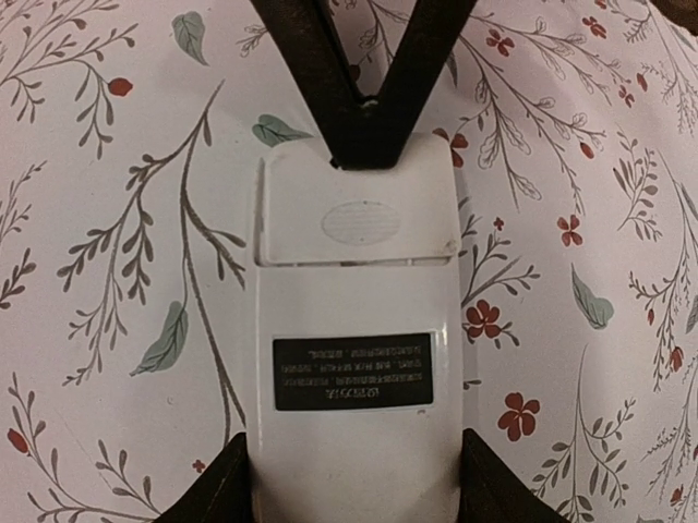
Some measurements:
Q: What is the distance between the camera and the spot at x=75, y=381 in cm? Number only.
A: 9.1
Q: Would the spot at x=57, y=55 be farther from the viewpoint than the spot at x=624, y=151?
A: No.
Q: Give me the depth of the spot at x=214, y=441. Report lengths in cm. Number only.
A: 9.5
